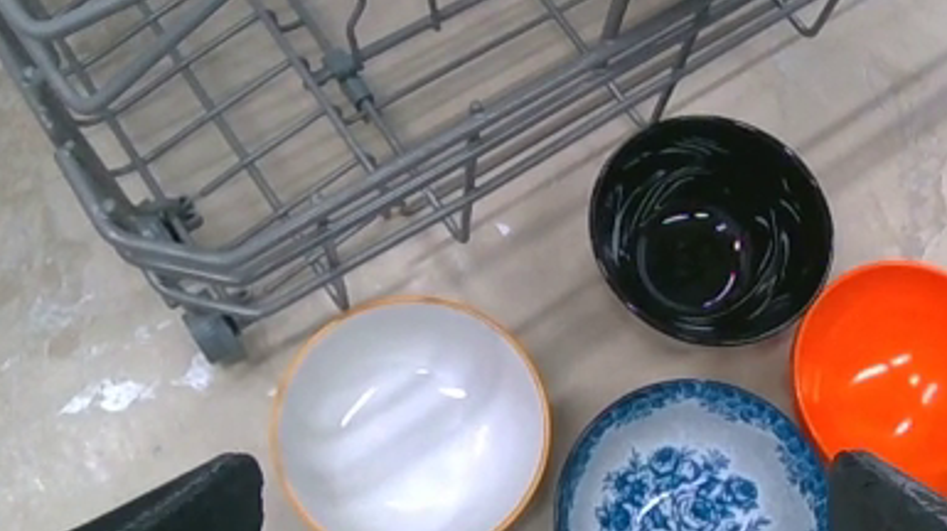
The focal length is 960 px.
how far forward along the gripper's axis is the blue-and-white patterned bowl at 694,490 relative to the finger tips
No need to be exact.
155 millimeters

Must the jaws be moved left so they line up with the orange-red bowl at 908,365? Yes or no?
no

Right or left: which way to slide the gripper toward the white bowl at 412,421?
left

lateral delta fingertips to the glossy black bowl at 712,229
No need to be exact.
68 millimeters right

Is the white bowl at 412,421 still farther away than 300 millimeters along the line the tool tip is pointing? Yes or no?
no

Does the end effector need a leftward or rightward shift to align with the blue-and-white patterned bowl at 694,490?
right

